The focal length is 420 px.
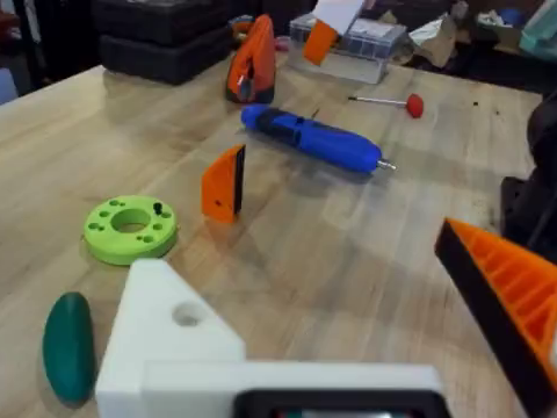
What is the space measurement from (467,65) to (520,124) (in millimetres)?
856

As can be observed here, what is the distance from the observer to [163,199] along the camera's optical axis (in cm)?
46.8

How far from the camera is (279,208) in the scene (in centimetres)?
47.8

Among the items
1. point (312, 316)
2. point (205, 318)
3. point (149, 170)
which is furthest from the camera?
point (149, 170)

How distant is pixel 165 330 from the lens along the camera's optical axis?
0.125 meters

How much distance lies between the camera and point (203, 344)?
12.2 centimetres

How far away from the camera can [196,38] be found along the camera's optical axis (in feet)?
2.466

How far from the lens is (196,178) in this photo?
0.510 meters

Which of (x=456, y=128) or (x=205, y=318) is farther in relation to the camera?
(x=456, y=128)

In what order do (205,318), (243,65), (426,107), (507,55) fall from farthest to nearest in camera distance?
(507,55)
(426,107)
(243,65)
(205,318)

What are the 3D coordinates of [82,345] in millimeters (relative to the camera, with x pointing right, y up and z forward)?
(-136, -95, 284)

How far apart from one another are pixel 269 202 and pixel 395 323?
7.57 inches

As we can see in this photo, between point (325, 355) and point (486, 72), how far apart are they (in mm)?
1381

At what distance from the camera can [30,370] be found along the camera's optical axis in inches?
11.40

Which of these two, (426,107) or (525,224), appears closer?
(525,224)

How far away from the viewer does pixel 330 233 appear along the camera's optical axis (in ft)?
1.484

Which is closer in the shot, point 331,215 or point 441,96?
point 331,215

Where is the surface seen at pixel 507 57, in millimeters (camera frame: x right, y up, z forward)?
(758, 503, 1480)

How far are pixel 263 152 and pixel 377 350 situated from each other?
0.316 metres

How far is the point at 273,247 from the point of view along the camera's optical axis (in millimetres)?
425

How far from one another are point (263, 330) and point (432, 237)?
0.224 meters

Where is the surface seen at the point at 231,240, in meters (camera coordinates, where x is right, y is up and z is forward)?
(-0.048, -0.032, 0.426)

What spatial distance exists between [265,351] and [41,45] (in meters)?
2.501
